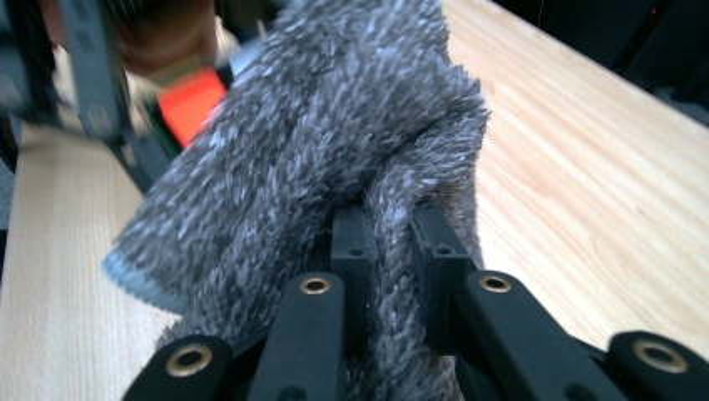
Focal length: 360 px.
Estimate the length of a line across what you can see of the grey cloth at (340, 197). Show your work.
Real size ≈ 8.4 cm
Opposite edges: (151, 189), (473, 204)
Size in pixels = √((473 − 151)² + (204 − 189)²) = 322 px
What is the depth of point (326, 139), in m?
0.086
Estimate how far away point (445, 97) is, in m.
0.095
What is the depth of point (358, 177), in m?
0.092
